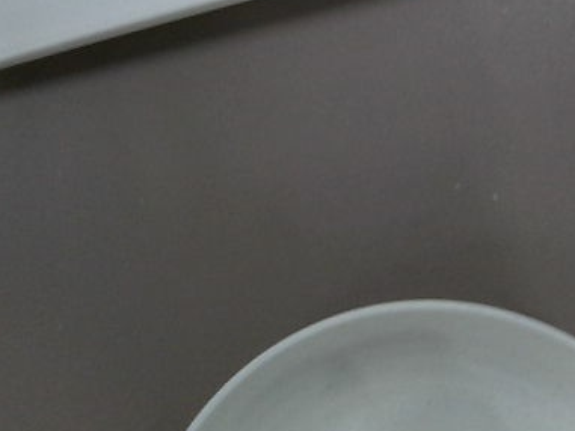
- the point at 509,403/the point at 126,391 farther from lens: the point at 126,391
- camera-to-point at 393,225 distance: 27.4 centimetres
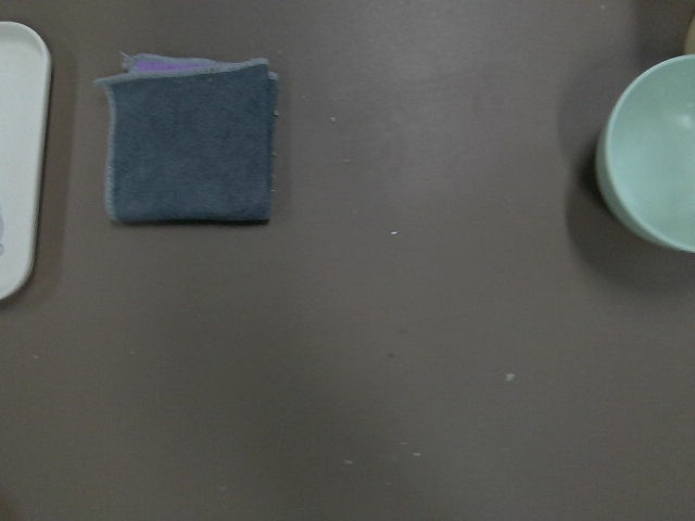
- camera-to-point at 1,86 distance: 40.3 centimetres
